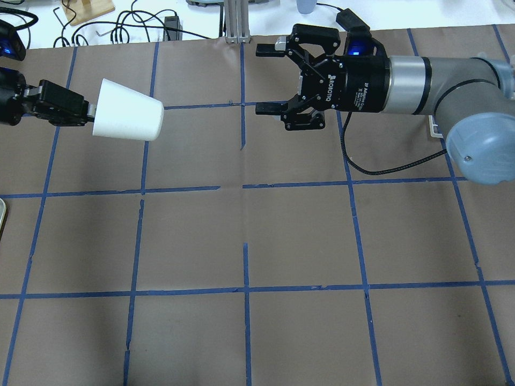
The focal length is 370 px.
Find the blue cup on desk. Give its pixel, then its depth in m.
(305, 7), 1.187 m
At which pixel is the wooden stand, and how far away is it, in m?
(85, 10), 1.258 m
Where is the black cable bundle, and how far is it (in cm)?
(133, 12), 124.7 cm
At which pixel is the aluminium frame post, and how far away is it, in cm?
(236, 11), 97.0 cm
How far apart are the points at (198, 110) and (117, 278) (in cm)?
46.7
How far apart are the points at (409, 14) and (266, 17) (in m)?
0.449
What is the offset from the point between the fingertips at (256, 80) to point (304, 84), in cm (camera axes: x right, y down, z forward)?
6.5, 1.0, -1.6
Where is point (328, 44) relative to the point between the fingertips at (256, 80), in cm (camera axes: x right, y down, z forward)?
8.5, -2.6, -6.2
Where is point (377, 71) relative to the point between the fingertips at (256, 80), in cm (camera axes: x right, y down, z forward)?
15.0, 0.4, -5.3
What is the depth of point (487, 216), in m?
0.826
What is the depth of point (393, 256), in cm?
79.8
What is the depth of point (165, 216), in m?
0.866
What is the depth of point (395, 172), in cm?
86.3
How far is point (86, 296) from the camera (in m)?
0.799
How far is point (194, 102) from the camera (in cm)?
99.4
